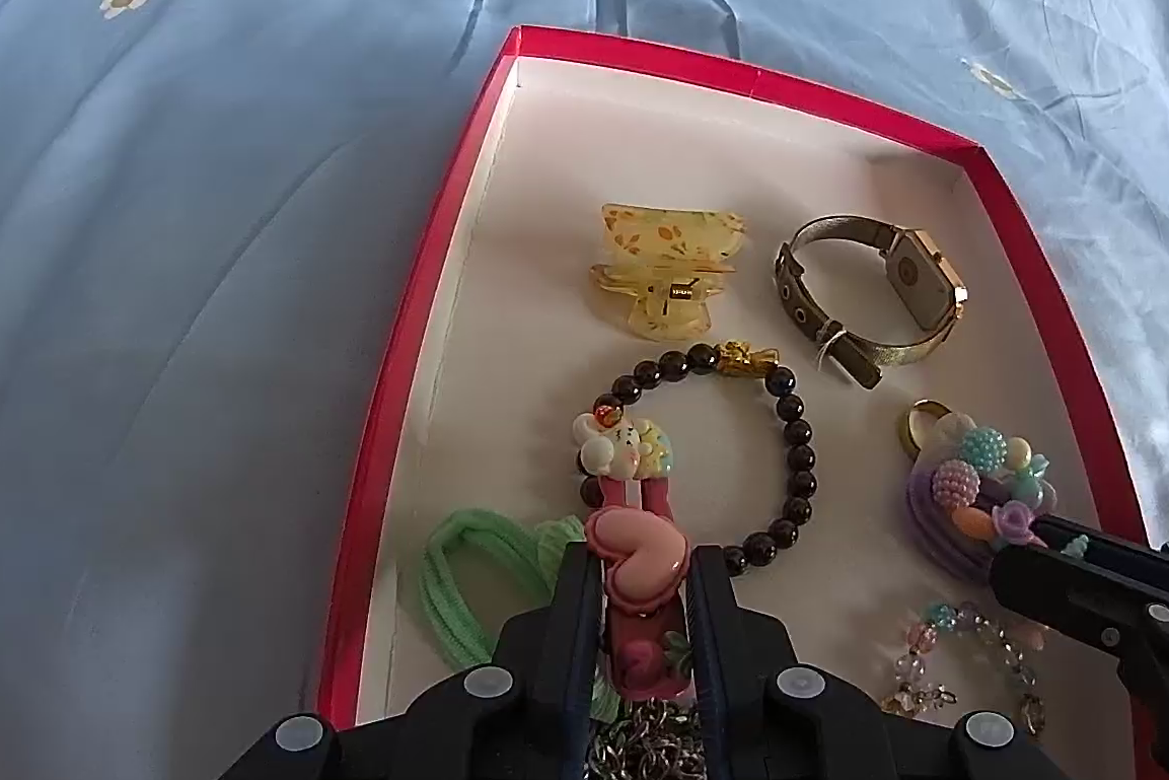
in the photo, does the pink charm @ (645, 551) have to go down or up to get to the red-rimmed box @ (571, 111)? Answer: up
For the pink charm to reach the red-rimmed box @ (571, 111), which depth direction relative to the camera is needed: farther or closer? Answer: farther
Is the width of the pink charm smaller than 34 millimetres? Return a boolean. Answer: True
